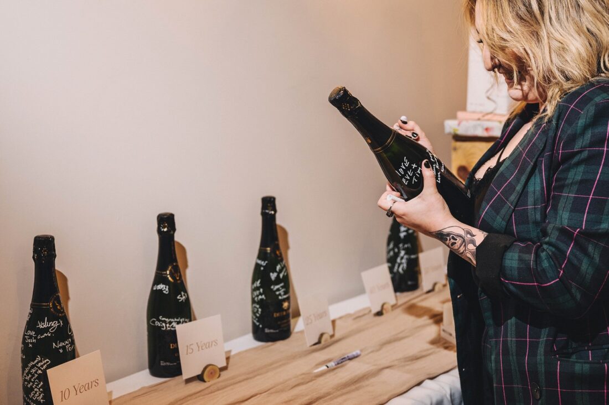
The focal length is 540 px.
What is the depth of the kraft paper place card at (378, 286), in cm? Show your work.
Edge pixels: (373, 267), (385, 312)
Real size ≈ 12.8 cm
Size in pixels = √((385 - 373)² + (312 - 267)²) = 47 px
Depth = focal length × real size / size in pixels = 540 × 12.8 / 47 = 147.1 cm
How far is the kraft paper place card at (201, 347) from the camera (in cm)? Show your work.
Edge pixels: (192, 321), (199, 375)
Real size ≈ 11.1 cm
Size in pixels = √((199 - 192)² + (375 - 321)²) = 54 px
Depth = focal length × real size / size in pixels = 540 × 11.1 / 54 = 111.0 cm
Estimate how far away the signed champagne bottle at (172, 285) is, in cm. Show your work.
Edge pixels: (170, 212), (169, 378)
Real size ≈ 34.9 cm
Size in pixels = √((170 - 169)² + (378 - 212)²) = 166 px
Depth = focal length × real size / size in pixels = 540 × 34.9 / 166 = 113.5 cm
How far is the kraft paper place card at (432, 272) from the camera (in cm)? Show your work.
Edge pixels: (429, 249), (433, 290)
Real size ≈ 12.3 cm
Size in pixels = √((433 - 429)² + (290 - 249)²) = 41 px
Depth = focal length × real size / size in pixels = 540 × 12.3 / 41 = 162.0 cm
